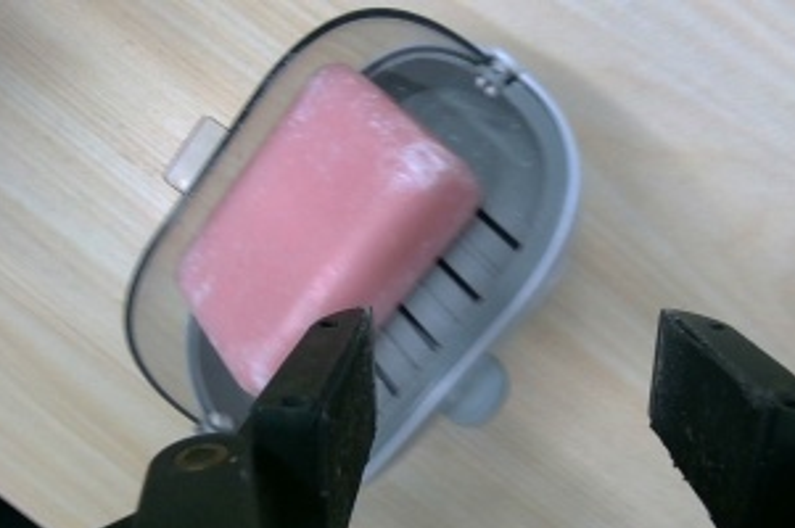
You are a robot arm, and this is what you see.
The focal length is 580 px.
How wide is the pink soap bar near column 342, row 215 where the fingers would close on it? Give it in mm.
53 mm
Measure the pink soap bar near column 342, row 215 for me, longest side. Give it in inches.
3.0 in
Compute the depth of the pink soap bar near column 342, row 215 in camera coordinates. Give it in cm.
13.6 cm
